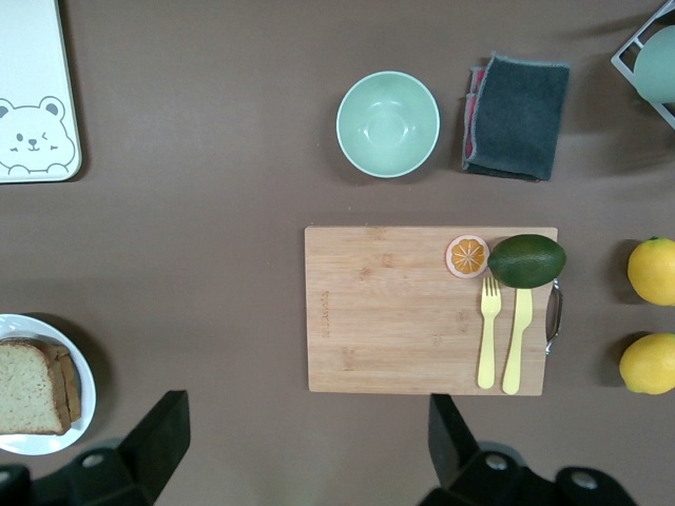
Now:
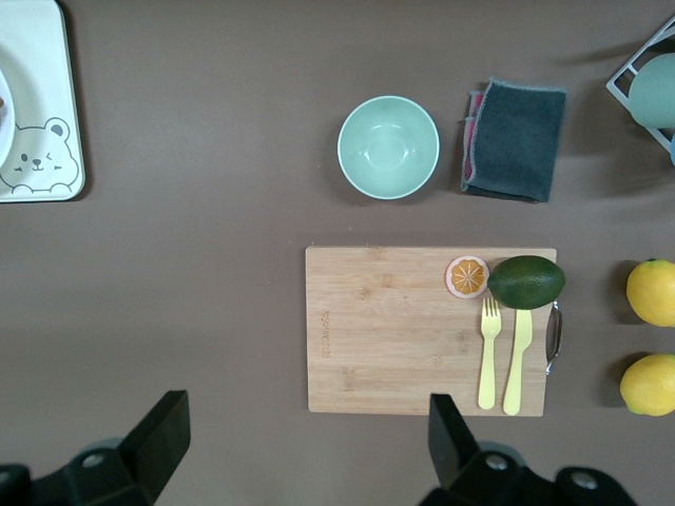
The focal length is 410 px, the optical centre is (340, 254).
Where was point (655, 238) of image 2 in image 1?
[658, 217]
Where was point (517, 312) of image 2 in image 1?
[517, 291]
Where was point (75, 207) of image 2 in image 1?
[72, 187]
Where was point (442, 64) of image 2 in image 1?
[443, 39]
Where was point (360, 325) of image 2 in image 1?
[359, 305]
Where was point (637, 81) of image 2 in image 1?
[643, 55]
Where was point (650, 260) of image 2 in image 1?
[652, 239]
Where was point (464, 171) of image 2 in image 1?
[465, 149]
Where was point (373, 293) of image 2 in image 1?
[373, 273]
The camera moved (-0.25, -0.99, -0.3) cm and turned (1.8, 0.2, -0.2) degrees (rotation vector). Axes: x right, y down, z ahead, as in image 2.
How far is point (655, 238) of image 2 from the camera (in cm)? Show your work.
Same point in image 1: (658, 217)
Lens distortion: small
Without the rotation = (658, 217) rotated by (-1.8, -0.2, 0.2) degrees = (655, 231)
Parallax in y = 231 - 238 = -7 px, too small to triangulate
Estimated depth ≈ 53.5 cm
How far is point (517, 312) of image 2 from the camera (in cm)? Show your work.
Same point in image 1: (517, 291)
Lens distortion: small
Without the rotation = (517, 291) rotated by (-1.8, -0.2, 0.2) degrees = (516, 305)
Parallax in y = 305 - 312 = -7 px, too small to triangulate
Estimated depth ≈ 54.5 cm
